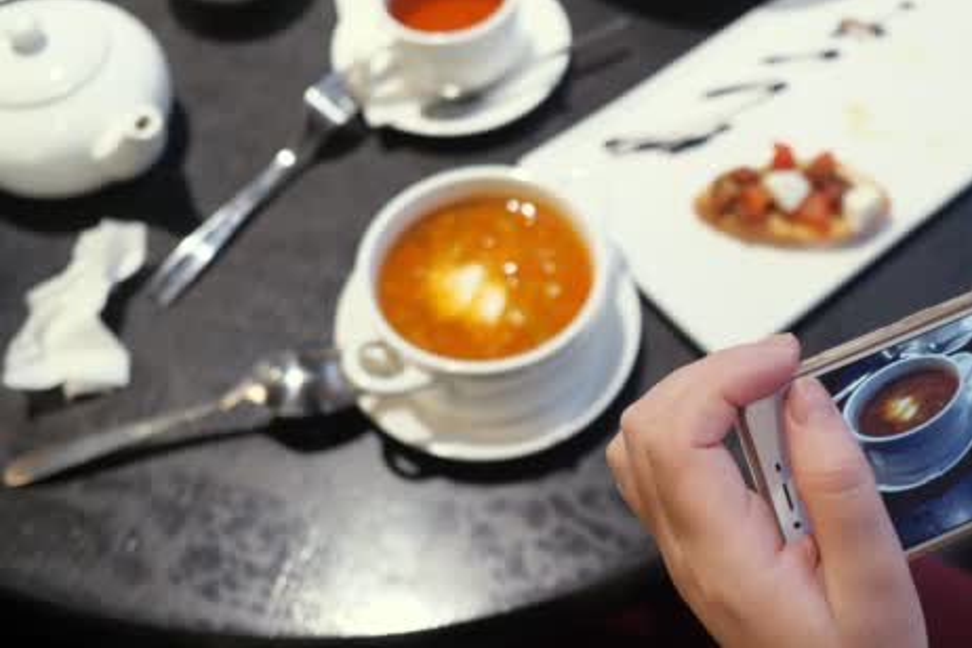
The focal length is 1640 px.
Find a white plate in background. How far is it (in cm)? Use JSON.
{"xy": [484, 112], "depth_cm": 102.1}
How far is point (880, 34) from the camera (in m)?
1.061
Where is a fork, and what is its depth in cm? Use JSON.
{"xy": [257, 190], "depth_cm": 98.5}
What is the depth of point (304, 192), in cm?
99.0
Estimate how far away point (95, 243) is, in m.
0.956
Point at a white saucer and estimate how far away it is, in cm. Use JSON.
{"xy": [514, 411], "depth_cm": 88.4}
